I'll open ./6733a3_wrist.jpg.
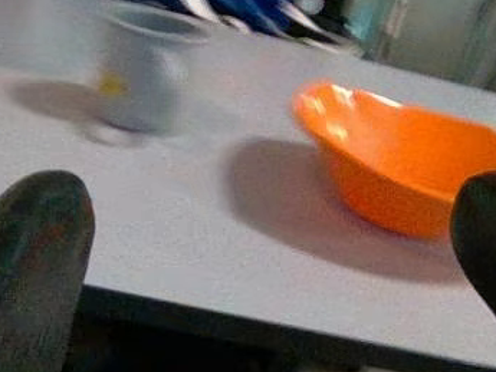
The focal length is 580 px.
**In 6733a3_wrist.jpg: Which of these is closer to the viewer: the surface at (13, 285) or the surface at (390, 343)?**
the surface at (13, 285)

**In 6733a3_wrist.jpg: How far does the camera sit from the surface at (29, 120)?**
42.1 cm

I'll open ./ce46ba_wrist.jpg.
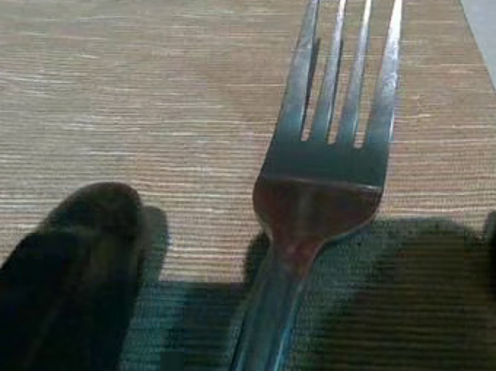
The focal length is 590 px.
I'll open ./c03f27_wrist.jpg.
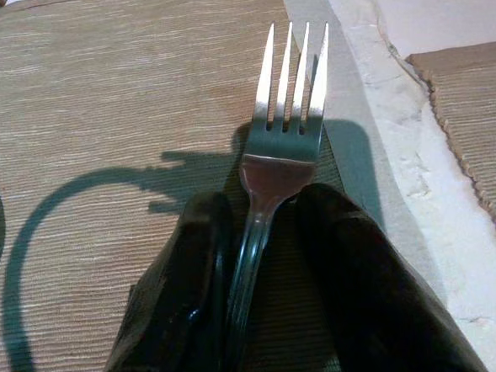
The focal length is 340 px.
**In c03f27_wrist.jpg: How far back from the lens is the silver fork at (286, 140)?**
12.0 cm

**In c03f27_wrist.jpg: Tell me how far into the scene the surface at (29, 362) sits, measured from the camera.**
9.1 cm

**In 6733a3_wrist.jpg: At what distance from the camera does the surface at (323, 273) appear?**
34.2 cm

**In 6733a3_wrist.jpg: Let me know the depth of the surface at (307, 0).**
109.5 cm

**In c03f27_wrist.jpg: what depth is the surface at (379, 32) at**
14.2 cm

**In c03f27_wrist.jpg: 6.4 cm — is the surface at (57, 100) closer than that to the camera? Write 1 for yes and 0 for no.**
0

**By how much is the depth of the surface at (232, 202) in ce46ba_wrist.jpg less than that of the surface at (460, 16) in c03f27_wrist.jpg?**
2.5 cm

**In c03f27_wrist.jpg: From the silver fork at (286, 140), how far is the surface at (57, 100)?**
10.0 cm

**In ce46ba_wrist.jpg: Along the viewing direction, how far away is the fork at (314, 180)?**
11.9 cm

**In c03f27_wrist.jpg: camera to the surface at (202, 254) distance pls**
7.1 cm

